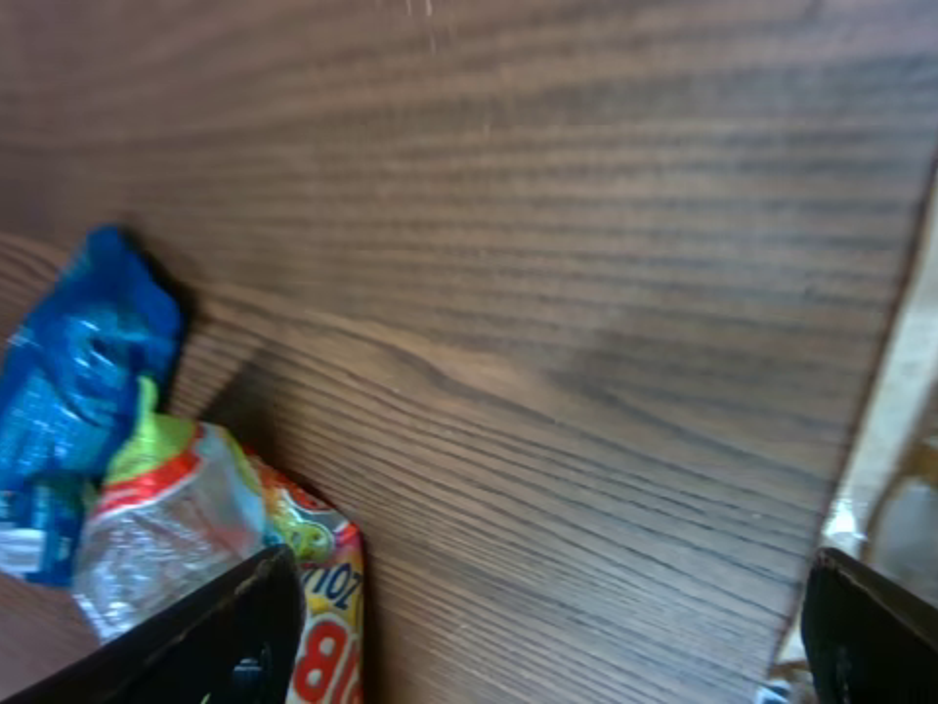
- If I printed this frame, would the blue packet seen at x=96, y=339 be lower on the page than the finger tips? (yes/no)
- No.
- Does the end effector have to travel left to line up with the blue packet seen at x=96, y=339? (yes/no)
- yes
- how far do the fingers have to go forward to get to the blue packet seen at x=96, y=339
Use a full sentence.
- Counting only the direction the gripper points, the blue packet seen at x=96, y=339 is ahead of the jaw tips by 131 mm.
